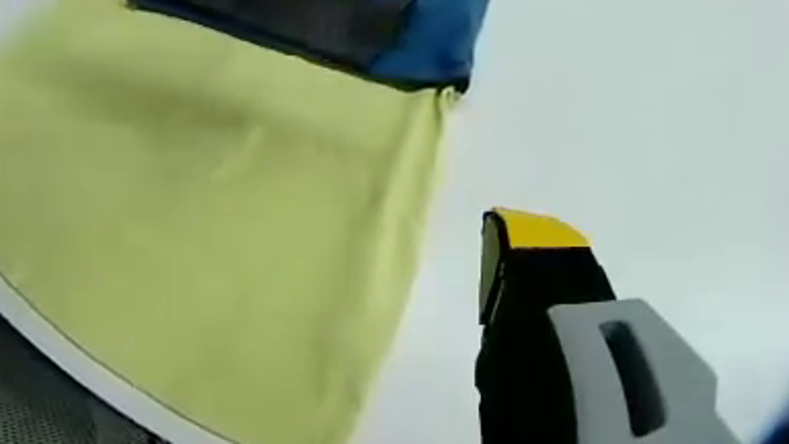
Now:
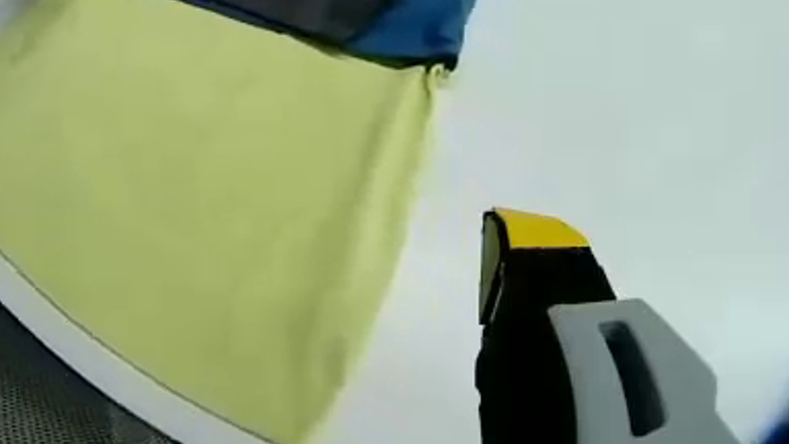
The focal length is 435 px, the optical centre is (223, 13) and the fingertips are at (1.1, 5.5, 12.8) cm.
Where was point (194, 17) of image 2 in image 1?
[204, 38]
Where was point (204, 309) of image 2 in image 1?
[212, 330]
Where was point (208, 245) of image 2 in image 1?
[216, 267]
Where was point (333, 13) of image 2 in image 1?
[351, 34]
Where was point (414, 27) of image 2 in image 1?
[425, 49]
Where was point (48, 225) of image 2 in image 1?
[49, 243]
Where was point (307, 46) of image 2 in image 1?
[320, 68]
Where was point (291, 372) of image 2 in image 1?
[308, 398]
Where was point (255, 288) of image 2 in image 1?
[267, 311]
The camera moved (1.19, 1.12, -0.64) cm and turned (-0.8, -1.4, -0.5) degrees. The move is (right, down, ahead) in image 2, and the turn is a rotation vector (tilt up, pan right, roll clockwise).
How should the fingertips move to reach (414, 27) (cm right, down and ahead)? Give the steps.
Match in image 1: (425, 49)
Lens distortion: too large to triangulate
Estimated depth ≈ 28.9 cm
Right of the camera ≈ 13.6 cm
Down from the camera ≈ 1.0 cm
Offset = (right, down, depth) - fingertips = (13.6, 1.0, 28.9) - (1.1, 5.5, 12.8) = (12.5, -4.5, 16.1) cm
Is that point where the fingertips would close? no
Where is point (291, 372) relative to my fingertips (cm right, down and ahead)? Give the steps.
Match in image 1: (308, 398)
Lens distortion: too large to triangulate
Estimated depth ≈ 14.9 cm
Right of the camera ≈ 3.2 cm
Down from the camera ≈ 16.7 cm
Offset = (right, down, depth) - fingertips = (3.2, 16.7, 14.9) - (1.1, 5.5, 12.8) = (2.1, 11.2, 2.1) cm
Is that point where the fingertips would close? no
